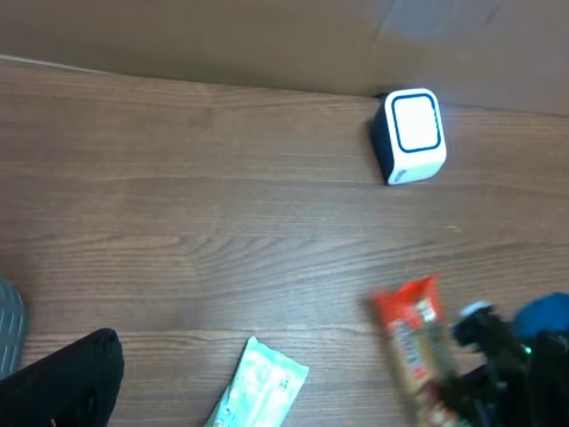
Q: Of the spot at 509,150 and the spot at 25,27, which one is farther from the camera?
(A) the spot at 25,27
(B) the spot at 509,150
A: B
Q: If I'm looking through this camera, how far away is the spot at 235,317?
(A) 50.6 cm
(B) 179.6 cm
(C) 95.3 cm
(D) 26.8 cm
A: A
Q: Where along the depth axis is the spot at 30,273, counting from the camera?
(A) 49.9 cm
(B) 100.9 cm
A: A
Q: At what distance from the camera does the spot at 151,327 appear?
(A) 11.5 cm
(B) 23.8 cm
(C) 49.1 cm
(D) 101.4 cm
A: C
